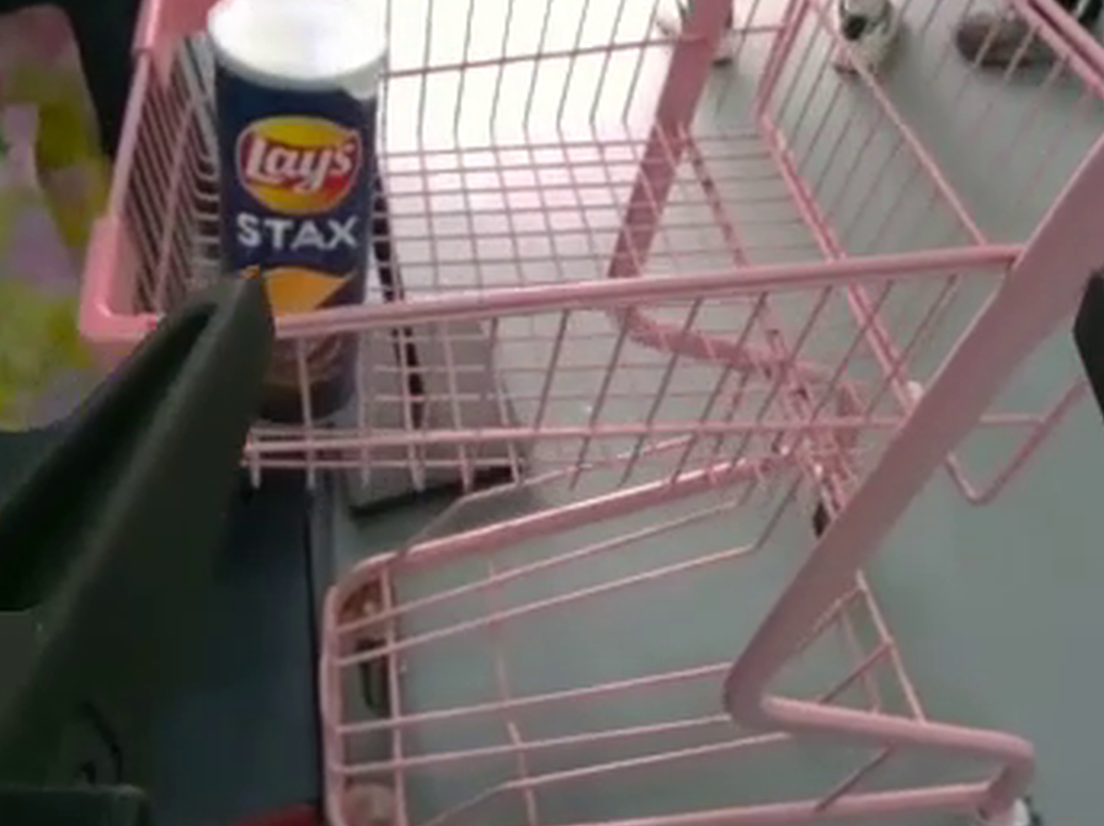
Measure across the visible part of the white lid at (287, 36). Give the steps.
Real size ~ 6.7 cm
Edge pixels: (208, 28), (386, 48)
Apparent size = sqrt((386 - 208)**2 + (48 - 28)**2) = 179 px
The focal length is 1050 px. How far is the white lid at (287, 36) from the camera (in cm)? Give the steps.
Distance from the camera = focal length * real size / apparent size = 1050 * 6.7 / 179 = 39.3 cm
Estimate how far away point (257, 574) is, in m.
1.02
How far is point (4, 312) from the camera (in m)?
0.61
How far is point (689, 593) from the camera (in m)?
1.11
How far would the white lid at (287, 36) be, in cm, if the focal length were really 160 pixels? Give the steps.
Distance from the camera = focal length * real size / apparent size = 160 * 6.7 / 179 = 6.0 cm
